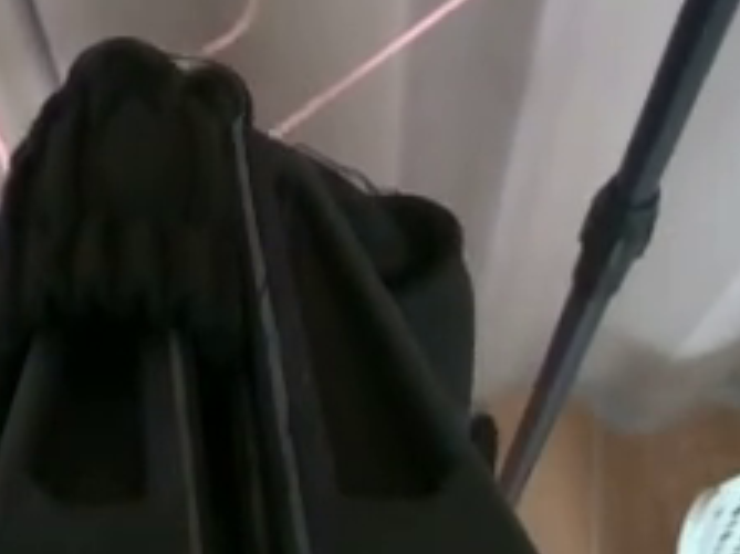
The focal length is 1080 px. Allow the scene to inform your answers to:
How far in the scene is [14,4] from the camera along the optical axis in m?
0.820

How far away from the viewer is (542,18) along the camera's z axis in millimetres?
805

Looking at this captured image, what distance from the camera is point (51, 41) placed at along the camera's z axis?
864 millimetres

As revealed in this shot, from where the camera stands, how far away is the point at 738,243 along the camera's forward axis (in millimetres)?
1085

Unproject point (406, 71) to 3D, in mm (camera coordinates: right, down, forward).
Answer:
(29, -180, 966)

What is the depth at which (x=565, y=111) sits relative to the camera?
36.56 inches

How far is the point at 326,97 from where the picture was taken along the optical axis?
95.0 cm

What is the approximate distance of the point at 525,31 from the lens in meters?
0.826

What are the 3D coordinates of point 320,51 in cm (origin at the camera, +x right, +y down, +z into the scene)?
(-4.2, -18.7, 90.4)

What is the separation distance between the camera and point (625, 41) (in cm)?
87.3

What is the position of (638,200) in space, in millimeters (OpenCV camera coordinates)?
(128, -39, 578)

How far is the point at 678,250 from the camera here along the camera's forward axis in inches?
44.80
